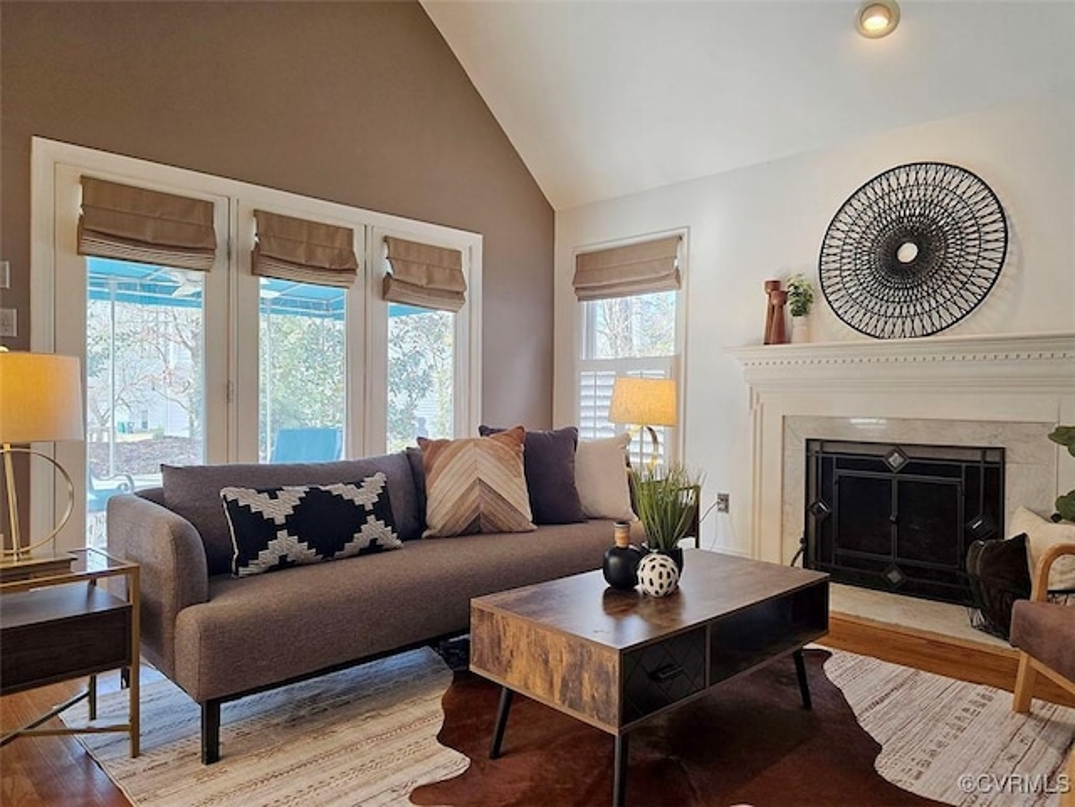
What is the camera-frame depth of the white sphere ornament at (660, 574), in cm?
220.1
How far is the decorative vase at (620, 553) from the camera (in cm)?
225.1
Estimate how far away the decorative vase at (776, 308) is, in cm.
422.7
